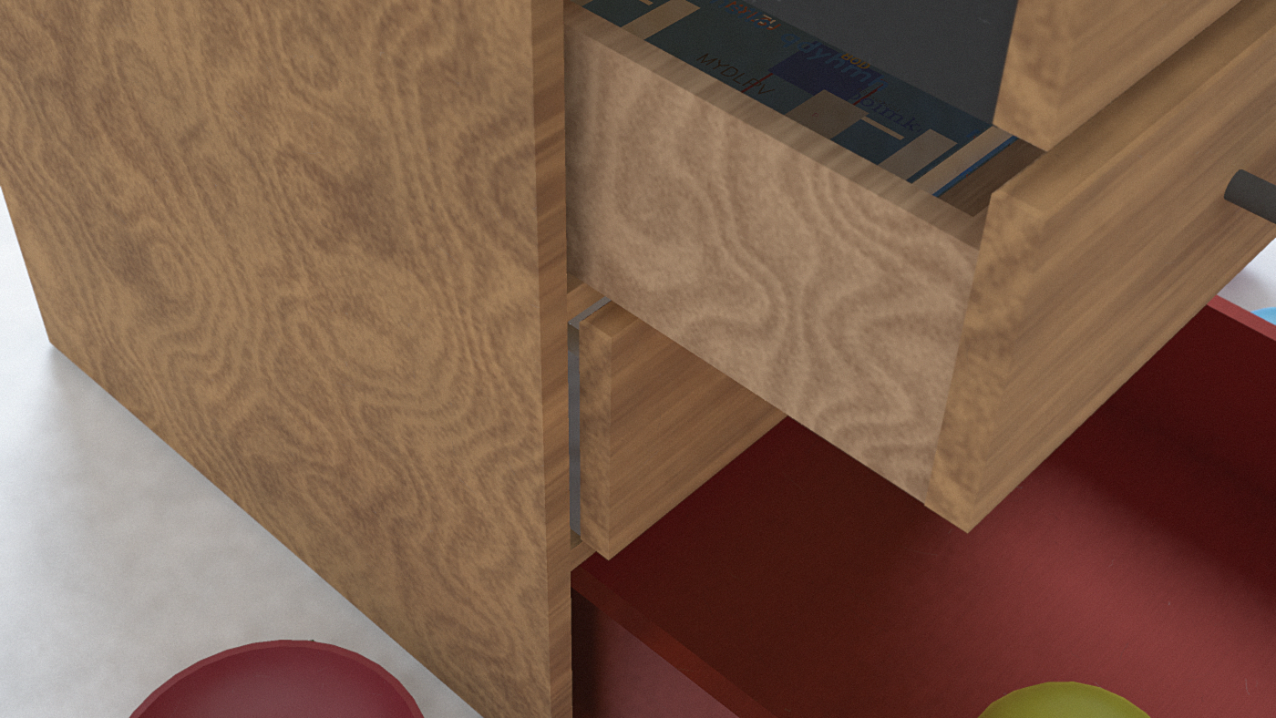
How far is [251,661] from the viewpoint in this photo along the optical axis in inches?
22.97

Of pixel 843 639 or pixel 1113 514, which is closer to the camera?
pixel 843 639

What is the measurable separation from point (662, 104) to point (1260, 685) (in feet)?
1.177

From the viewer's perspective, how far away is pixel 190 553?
645mm

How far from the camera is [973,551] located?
2.084ft

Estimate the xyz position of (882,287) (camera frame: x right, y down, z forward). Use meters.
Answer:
(0.052, -0.015, 0.350)

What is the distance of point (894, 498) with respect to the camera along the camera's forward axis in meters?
0.654

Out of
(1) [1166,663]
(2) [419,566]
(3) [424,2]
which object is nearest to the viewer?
(3) [424,2]

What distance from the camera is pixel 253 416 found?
599mm

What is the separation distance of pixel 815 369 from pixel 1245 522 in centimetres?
34.0

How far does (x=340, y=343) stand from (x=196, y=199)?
7.3cm

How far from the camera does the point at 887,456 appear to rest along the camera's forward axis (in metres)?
0.379

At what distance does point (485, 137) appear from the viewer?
397 mm

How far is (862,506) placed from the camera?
0.651m

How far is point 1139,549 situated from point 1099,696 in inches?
5.51

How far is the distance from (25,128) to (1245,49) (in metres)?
0.446

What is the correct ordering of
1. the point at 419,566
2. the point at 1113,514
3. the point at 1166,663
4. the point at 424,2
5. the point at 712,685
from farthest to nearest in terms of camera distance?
the point at 1113,514 → the point at 1166,663 → the point at 419,566 → the point at 712,685 → the point at 424,2

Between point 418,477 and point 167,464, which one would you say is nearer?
point 418,477

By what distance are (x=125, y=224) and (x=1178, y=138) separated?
0.389 metres

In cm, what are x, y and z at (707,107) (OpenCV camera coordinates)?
(1.5, -5.5, 36.0)

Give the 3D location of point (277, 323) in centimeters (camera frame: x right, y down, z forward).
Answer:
(-11.9, -1.2, 54.1)

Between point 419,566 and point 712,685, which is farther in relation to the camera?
point 419,566

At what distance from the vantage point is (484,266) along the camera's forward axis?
429 millimetres
